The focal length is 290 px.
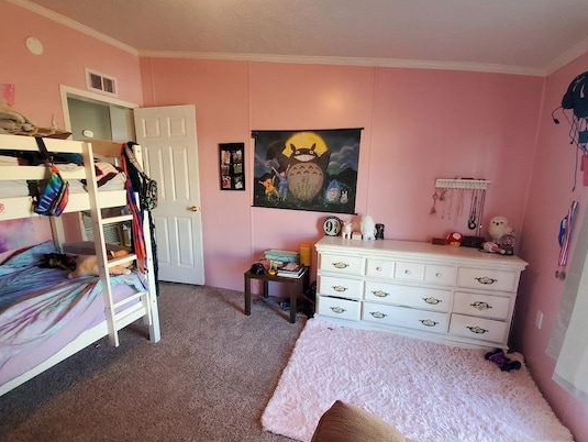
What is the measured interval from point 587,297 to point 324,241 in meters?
1.73

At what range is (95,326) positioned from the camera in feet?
6.08

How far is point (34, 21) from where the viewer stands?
224 centimetres

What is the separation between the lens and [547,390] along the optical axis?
1942 millimetres

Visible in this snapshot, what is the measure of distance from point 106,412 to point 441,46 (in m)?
3.42

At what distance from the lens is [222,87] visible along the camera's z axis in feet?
10.2

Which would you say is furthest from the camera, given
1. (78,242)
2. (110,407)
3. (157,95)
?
(157,95)

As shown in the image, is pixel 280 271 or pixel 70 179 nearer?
pixel 70 179

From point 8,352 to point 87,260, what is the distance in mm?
845

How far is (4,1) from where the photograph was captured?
2054 mm

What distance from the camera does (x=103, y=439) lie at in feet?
4.80

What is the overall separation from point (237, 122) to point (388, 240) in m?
2.01

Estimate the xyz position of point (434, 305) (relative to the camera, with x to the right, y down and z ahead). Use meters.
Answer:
(1.18, 0.72, 2.48)

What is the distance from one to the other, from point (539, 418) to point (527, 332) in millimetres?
782

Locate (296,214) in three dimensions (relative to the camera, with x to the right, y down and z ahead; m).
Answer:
(0.01, -0.06, 3.13)

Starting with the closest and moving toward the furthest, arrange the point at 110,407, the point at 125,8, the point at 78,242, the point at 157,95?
the point at 110,407 < the point at 125,8 < the point at 78,242 < the point at 157,95

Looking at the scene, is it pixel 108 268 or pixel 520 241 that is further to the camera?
pixel 520 241

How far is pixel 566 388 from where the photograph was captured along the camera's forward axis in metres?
1.58

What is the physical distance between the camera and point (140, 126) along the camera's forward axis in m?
3.32

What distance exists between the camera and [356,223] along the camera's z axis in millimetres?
2979

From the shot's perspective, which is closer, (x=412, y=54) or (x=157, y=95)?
(x=412, y=54)

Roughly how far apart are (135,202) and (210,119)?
1.50 meters

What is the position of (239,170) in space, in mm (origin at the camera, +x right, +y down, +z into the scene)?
(-626, -552, 3199)
